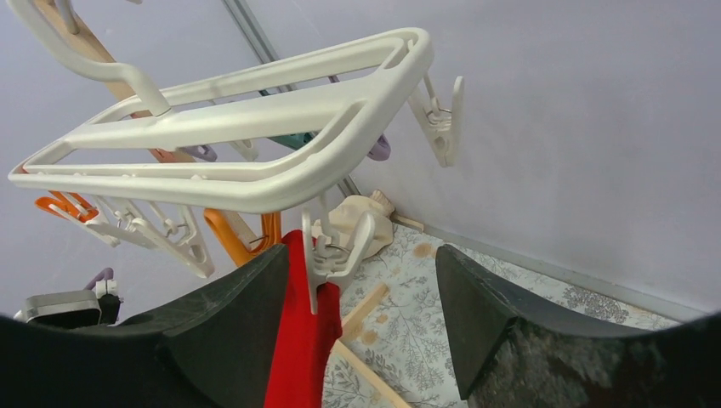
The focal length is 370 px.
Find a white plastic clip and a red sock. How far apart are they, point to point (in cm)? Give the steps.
White plastic clip: at (332, 259), depth ≈ 15.0 cm
Red sock: at (309, 331), depth ≈ 15.9 cm
Gap across the image ≈ 3.4 cm
Depth gap = 15.9 - 15.0 = 0.9 cm
Straight-line distance = sqrt(gap across the image^2 + depth gap^2) = sqrt(3.4^2 + 0.9^2) = 3.5 cm
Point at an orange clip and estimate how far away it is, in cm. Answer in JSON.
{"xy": [271, 227], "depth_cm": 17.9}
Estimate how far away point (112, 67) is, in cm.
22.3
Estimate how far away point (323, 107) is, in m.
0.162
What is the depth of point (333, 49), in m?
0.225
